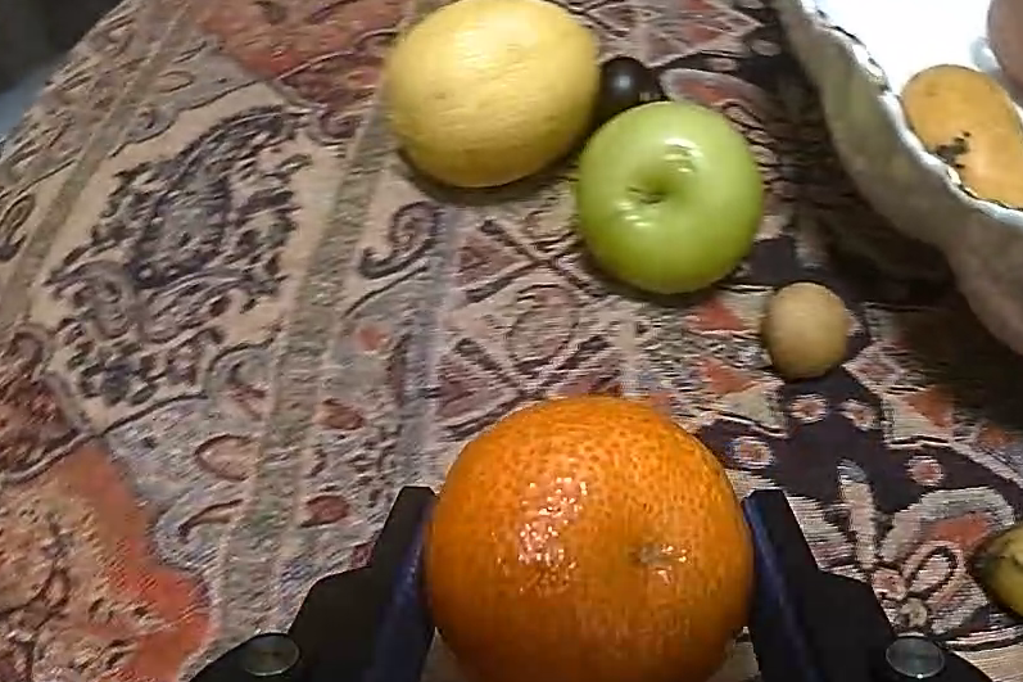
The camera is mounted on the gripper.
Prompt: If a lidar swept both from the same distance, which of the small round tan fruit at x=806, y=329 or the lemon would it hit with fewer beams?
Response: The small round tan fruit

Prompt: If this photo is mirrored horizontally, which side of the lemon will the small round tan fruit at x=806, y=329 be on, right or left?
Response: Left

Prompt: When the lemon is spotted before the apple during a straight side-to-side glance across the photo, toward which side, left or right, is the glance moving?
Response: Right

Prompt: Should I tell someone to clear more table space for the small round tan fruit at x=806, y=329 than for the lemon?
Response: No

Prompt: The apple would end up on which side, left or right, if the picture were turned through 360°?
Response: Right

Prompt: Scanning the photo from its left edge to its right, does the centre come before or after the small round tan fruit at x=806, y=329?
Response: Before

